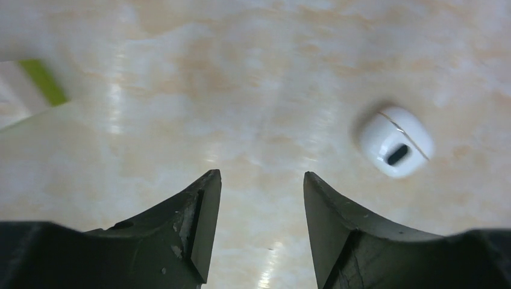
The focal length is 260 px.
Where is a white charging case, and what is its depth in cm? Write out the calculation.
Position in the image: (396, 141)
Edge pixels: (372, 118), (420, 166)
Apparent span = √((420 - 372)² + (166 - 118)²) = 68 px
Actual span ≈ 5.1 cm
Distance from the camera = focal length · actual span / apparent span = 260 · 5.1 / 68 = 19.5 cm
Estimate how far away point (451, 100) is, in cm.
20.2
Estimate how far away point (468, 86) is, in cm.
19.9
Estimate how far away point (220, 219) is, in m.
0.229
